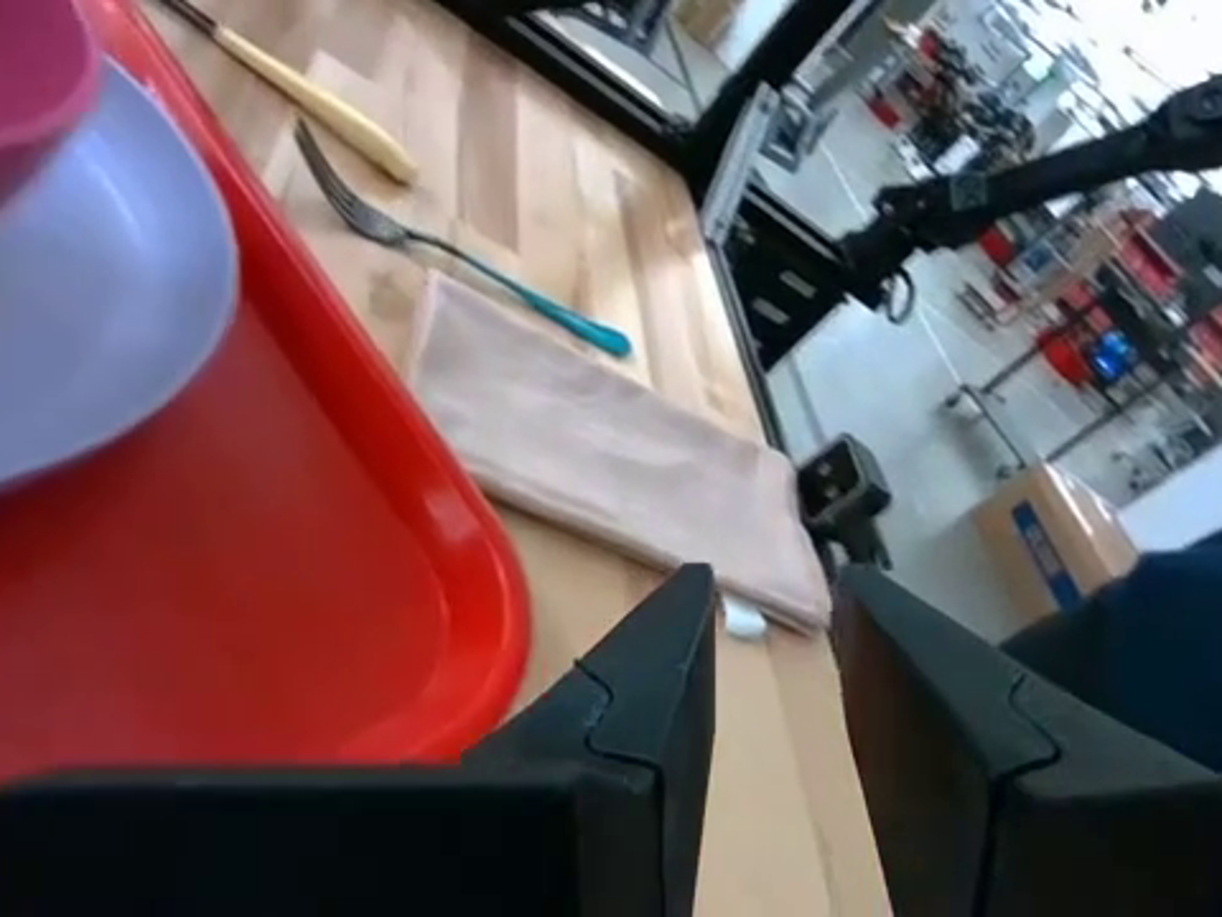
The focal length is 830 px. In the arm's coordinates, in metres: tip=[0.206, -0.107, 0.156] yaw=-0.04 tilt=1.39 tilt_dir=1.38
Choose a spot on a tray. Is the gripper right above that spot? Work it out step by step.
Tray: pixel (232, 599)
Where the gripper would land: below the image
Error right in the image ~ -0.059 m
Error up in the image ~ 0.094 m
Image right, in the arm's axes = (cos(yaw), sin(yaw)) = (cos(-0.04), sin(-0.04)) = (0.999, -0.040)
Image up, in the arm's axes = (-sin(yaw), cos(yaw)) = (0.040, 0.999)
Move = error right * image right + error up * image up = -0.059 * (0.999, -0.040) + 0.094 * (0.040, 0.999) = (-0.055, 0.096) m
Goal = tip + move = (0.206, -0.107) + (-0.055, 0.096) = (0.151, -0.011) m
Length of the move = sqrt((-0.055)**2 + 0.096**2) = 0.111 m
Lined up (within 0.02 m)? 0.111 >= 0.02, so no
